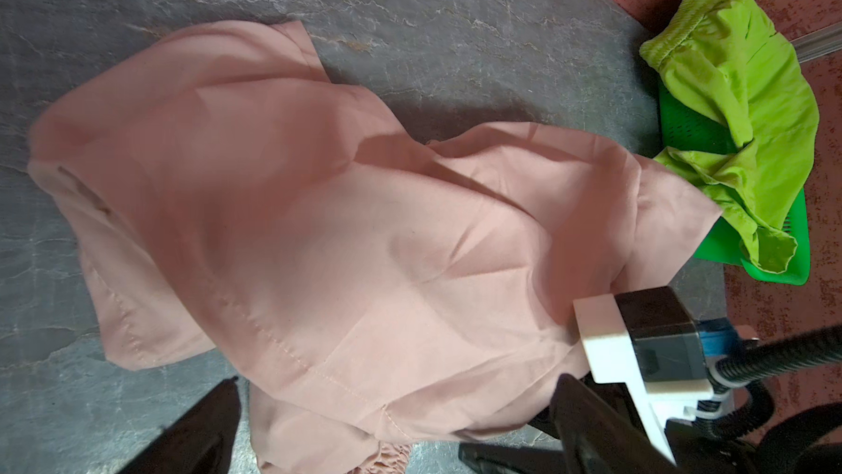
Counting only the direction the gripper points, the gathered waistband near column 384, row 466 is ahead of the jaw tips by 7 cm.
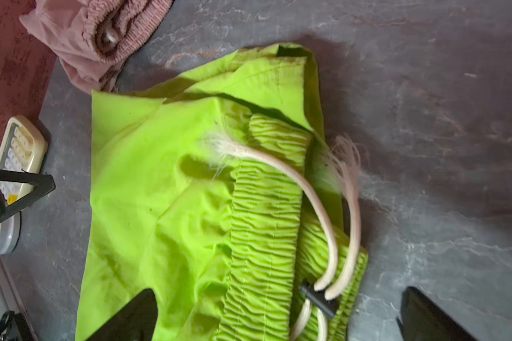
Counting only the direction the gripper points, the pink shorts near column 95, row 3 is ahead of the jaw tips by 28 cm.
